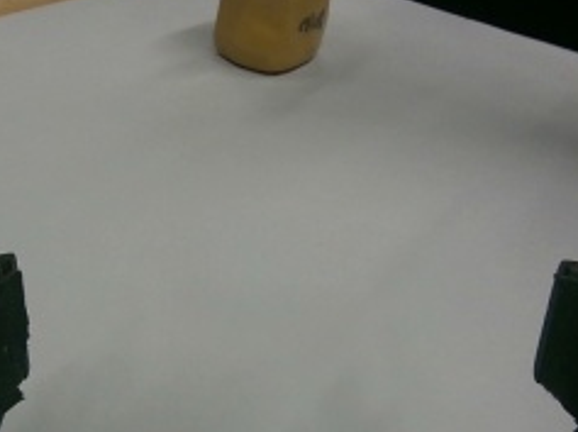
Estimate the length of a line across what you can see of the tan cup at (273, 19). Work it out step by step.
Real size ~ 7.5 cm
Opposite edges: (218, 19), (325, 19)
Apparent size = 325 - 218 = 107 px
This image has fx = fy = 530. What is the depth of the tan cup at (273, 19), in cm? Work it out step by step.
Depth = focal length * real size / apparent size = 530 * 7.5 / 107 = 37.1 cm
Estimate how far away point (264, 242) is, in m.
0.24
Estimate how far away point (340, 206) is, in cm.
26.8
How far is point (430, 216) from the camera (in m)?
0.27
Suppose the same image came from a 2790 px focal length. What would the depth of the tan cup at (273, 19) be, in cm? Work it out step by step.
Depth = focal length * real size / apparent size = 2790 * 7.5 / 107 = 195.6 cm
